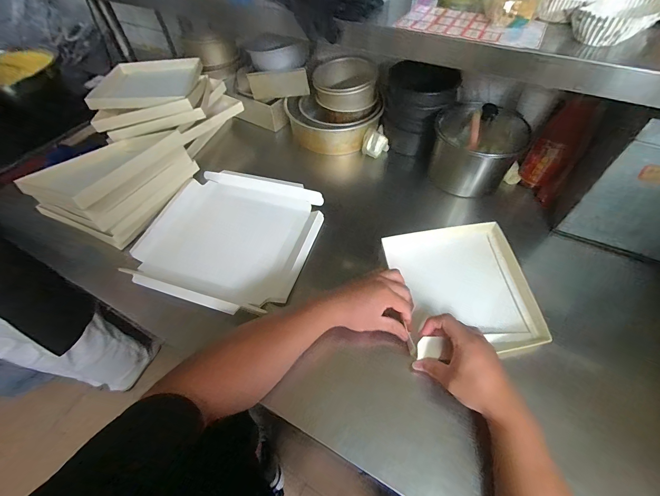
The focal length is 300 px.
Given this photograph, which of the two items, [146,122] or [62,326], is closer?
[146,122]

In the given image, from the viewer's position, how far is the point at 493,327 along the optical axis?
1.633 feet

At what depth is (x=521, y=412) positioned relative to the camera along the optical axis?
0.370 m

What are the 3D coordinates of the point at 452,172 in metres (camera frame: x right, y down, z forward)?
(0.278, -0.170, 0.686)

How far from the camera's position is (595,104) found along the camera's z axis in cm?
57.2

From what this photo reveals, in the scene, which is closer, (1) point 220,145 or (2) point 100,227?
(2) point 100,227

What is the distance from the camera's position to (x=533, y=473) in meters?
0.337

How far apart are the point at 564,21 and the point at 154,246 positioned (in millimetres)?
790

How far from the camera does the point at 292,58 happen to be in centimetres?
75.6

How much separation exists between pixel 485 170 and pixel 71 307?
3.553 feet

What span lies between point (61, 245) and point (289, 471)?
959 millimetres

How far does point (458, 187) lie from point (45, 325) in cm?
106.5

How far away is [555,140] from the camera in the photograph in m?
0.640

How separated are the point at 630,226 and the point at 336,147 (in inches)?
24.11

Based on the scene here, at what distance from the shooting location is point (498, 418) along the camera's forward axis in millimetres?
375

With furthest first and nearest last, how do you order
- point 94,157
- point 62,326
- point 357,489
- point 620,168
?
point 357,489, point 62,326, point 94,157, point 620,168

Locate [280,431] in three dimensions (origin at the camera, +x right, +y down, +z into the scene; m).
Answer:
(-0.174, 0.641, 1.056)

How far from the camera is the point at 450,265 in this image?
561 millimetres

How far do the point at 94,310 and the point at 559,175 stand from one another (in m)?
1.203

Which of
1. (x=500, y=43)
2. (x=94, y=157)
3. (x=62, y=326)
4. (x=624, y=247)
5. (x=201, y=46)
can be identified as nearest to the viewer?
(x=500, y=43)

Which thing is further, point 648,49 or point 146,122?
point 146,122

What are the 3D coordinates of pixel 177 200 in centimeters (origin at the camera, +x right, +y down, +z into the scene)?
(-33.6, -10.4, 66.8)

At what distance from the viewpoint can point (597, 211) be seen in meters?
0.550
